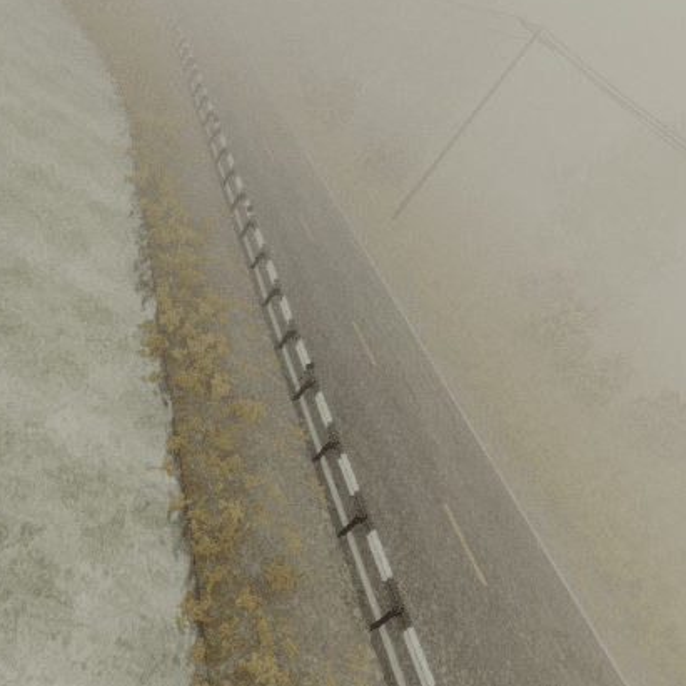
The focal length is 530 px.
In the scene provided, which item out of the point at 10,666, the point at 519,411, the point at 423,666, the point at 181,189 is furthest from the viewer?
the point at 519,411

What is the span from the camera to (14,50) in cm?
2210

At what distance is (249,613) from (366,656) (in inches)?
96.9

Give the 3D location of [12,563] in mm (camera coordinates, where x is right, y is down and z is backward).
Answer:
(-5580, 3694, -8696)

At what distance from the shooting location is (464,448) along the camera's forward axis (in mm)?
17996

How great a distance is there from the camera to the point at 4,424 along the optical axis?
1023cm

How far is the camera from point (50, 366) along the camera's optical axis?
1183cm

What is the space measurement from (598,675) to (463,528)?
443 centimetres

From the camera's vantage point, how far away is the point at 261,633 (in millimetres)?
9737

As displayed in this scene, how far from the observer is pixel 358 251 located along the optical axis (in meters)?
25.5

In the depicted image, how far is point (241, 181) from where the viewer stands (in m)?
21.7

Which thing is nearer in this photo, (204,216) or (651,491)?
(204,216)

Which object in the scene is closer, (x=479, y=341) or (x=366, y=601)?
(x=366, y=601)

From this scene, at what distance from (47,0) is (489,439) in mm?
32934

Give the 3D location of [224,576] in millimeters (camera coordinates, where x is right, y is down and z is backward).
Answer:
(-2293, 4427, -10183)

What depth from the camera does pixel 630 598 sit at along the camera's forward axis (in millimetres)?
17648

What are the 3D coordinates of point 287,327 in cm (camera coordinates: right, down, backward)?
(-184, -52, -1720)

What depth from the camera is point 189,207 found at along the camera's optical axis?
1965cm

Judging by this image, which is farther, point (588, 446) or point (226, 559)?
point (588, 446)

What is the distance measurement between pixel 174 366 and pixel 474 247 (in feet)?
94.0

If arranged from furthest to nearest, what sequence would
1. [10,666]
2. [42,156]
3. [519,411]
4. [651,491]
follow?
[651,491]
[519,411]
[42,156]
[10,666]
